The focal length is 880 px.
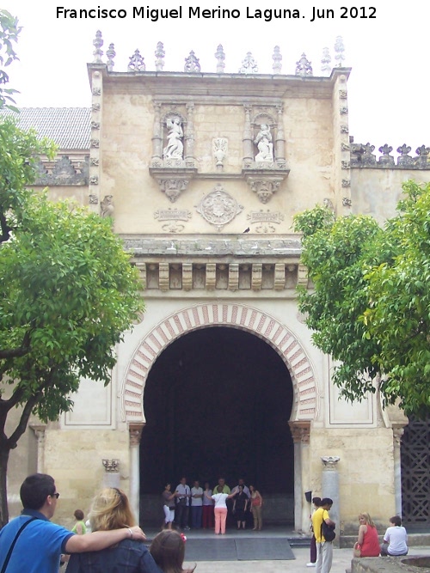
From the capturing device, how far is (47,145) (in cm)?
1114

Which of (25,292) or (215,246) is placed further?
(215,246)

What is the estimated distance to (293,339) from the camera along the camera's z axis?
56.5 feet

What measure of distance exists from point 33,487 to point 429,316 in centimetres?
549

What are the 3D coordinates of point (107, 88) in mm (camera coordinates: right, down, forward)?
(-2221, -4104, 18328)

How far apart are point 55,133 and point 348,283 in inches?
914

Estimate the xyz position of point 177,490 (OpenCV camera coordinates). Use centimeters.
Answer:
(-81, 439, 1905)

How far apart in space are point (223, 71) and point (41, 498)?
1491 cm

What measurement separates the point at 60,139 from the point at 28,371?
21917 mm

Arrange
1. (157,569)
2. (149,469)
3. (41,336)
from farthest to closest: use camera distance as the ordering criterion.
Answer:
(149,469), (41,336), (157,569)

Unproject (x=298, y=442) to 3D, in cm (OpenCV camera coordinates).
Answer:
(166, 309, 1745)

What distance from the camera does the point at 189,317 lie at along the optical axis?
17.3 m

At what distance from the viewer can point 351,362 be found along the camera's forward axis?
11.9 m

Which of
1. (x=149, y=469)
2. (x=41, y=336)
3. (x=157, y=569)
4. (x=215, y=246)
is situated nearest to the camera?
(x=157, y=569)

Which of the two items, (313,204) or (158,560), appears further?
(313,204)

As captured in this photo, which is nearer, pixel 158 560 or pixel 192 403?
pixel 158 560

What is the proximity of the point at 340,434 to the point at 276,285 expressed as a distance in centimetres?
311

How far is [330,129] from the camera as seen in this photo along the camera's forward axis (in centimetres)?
1845

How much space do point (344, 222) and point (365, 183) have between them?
5.69 m

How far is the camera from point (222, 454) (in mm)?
21656

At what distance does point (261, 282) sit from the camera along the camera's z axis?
56.2ft

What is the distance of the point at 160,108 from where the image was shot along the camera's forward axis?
18.3 m

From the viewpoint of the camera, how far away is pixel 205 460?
21609mm
